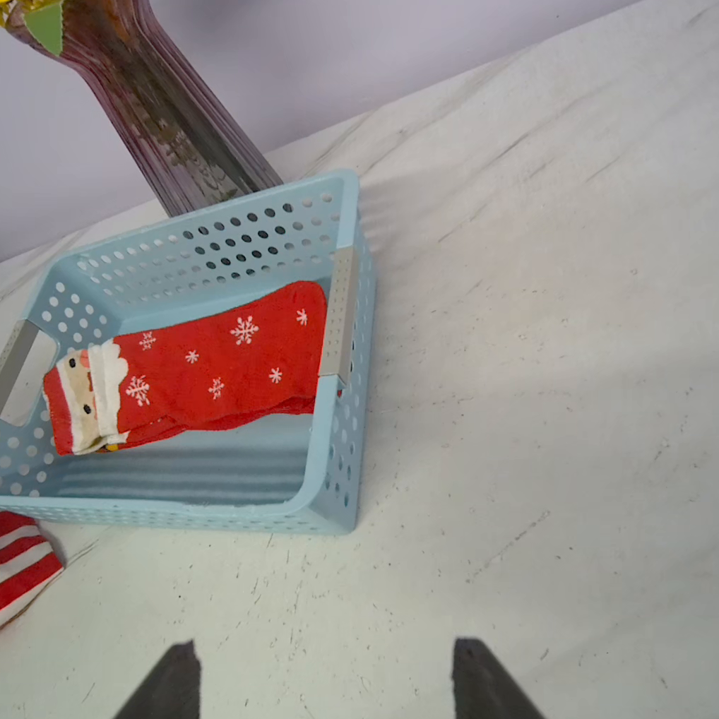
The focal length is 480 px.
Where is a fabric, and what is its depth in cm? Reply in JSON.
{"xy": [227, 369], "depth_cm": 34.3}
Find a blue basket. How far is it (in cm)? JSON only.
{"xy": [274, 474], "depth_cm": 32.2}
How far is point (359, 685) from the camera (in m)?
0.25
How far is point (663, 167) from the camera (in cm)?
31.0
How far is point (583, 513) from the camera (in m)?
0.24
